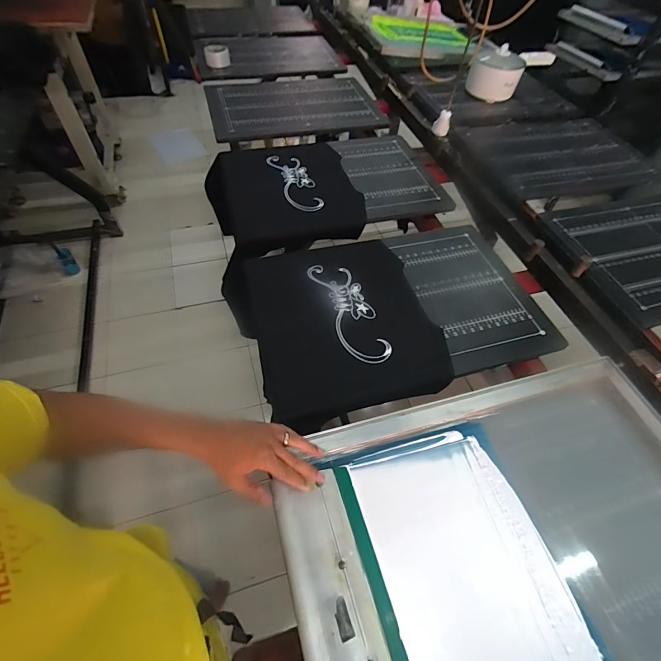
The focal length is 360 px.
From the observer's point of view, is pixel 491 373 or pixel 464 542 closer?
pixel 464 542

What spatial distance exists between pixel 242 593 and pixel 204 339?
3.249 ft

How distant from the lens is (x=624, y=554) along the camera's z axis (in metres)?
0.523

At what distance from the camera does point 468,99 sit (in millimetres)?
1370

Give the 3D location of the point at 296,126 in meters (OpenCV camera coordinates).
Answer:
(-0.109, -0.658, 1.174)

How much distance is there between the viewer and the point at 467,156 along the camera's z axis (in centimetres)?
114.9

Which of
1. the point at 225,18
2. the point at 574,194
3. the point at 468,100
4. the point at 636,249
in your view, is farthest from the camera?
the point at 225,18

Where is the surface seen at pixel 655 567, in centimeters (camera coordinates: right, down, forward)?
(45.7, 33.4, 51.3)

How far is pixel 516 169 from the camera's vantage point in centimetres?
111.1

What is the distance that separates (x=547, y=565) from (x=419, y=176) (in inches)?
38.20

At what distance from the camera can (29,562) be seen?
224 millimetres

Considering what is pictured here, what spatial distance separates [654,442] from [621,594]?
0.839ft

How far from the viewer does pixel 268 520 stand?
1.202 m

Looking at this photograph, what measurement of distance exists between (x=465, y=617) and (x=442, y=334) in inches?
17.75

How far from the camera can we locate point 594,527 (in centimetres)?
54.6

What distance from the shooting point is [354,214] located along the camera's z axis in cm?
95.2

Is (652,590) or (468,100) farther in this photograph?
(468,100)

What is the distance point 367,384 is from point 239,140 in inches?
35.45

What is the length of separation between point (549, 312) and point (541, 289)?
5.9 centimetres

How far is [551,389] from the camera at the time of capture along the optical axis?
0.667m

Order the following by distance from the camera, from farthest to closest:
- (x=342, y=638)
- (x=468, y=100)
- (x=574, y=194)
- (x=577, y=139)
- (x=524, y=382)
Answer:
(x=468, y=100), (x=577, y=139), (x=574, y=194), (x=524, y=382), (x=342, y=638)

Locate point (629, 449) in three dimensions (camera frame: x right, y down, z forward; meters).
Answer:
(0.504, 0.201, 0.614)

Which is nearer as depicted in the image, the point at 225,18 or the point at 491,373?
the point at 491,373
